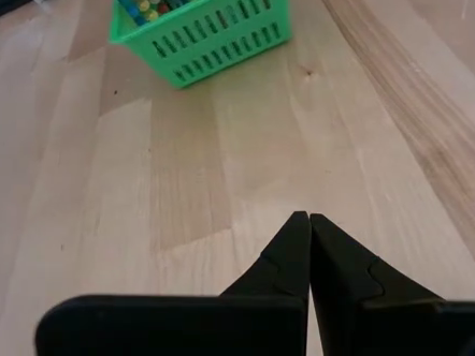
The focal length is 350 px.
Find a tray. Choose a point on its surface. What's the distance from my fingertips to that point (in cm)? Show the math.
Where the fingertips would meet: at (303, 226), depth ≈ 11.0 cm
Tray: at (206, 32), depth ≈ 21.2 cm
Forward = object depth - fingertip depth = 21.2 - 11.0 = 10.2 cm
Right of the fingertips ≈ -5.0 cm
Down from the fingertips ≈ -10.1 cm
Straight-line distance = √(forward² + right² + down²) = √(10.2² + (-5.0)² + (-10.1)²) = 15.2 cm
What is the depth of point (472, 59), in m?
0.182
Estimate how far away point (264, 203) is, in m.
0.173
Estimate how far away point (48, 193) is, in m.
0.227
